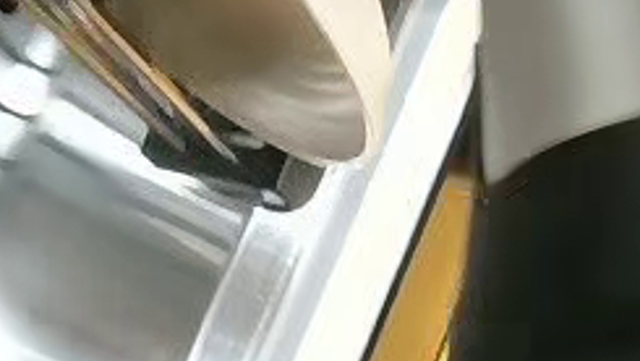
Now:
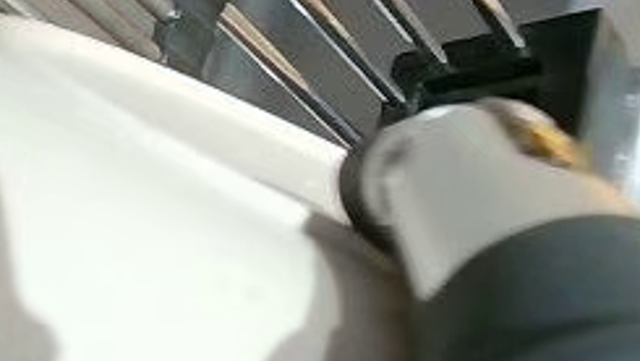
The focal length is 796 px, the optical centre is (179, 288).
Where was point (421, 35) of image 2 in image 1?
out of view
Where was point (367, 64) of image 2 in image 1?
out of view
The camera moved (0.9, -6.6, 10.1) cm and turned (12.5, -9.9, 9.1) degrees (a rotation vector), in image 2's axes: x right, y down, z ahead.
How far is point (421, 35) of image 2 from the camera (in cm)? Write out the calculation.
Match in image 1: out of view, so can't triangulate
Depth by eye: about 30.5 cm
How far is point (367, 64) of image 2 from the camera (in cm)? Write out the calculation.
Match in image 1: out of view, so can't triangulate
Depth by eye: about 29.8 cm
